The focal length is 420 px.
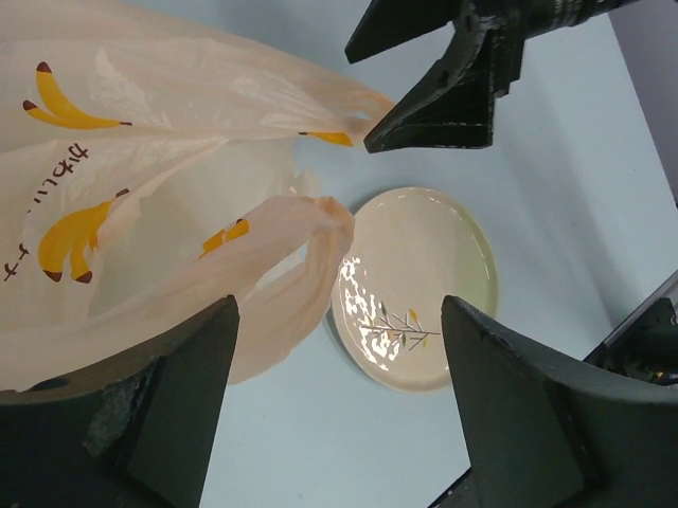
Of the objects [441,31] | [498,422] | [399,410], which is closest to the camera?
[498,422]

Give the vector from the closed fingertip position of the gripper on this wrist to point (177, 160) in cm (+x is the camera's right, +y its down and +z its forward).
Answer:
(-10.8, -8.2, 12.5)

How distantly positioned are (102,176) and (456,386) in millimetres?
231

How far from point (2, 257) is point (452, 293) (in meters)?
0.38

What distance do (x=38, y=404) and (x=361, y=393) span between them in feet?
1.20

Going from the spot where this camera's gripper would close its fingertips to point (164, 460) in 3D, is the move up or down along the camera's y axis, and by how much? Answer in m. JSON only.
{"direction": "down", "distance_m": 0.026}

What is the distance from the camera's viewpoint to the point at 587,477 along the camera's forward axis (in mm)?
64

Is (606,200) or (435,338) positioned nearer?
(435,338)

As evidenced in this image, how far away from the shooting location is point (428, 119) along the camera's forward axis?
10.38 inches

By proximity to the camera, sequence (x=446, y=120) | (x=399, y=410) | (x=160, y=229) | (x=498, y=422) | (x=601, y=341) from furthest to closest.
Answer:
(x=601, y=341)
(x=399, y=410)
(x=160, y=229)
(x=446, y=120)
(x=498, y=422)

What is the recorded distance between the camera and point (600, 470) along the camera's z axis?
0.06m

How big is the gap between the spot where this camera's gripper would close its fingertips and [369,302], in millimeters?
258

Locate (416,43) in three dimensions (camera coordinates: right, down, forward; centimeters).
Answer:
(8.5, -24.4, 47.0)

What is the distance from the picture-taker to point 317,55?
1.347ft

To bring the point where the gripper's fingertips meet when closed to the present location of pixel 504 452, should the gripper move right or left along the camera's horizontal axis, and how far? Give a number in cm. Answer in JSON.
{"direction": "right", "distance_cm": 3.8}

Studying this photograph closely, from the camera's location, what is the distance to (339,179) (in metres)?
0.41

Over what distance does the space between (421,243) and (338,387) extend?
17.0 cm

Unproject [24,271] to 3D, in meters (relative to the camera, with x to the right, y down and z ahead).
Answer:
(-0.175, 0.008, 0.225)

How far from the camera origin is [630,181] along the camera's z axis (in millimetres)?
636

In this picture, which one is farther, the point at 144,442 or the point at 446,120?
the point at 446,120

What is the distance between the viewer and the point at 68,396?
61 millimetres

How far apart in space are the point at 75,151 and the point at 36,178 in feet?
0.08

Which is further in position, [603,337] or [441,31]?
[603,337]

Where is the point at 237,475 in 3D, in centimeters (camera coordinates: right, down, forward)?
(-8.6, 18.0, 33.8)

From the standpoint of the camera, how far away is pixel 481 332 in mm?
110

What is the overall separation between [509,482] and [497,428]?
11 millimetres

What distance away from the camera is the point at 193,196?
34.0 centimetres
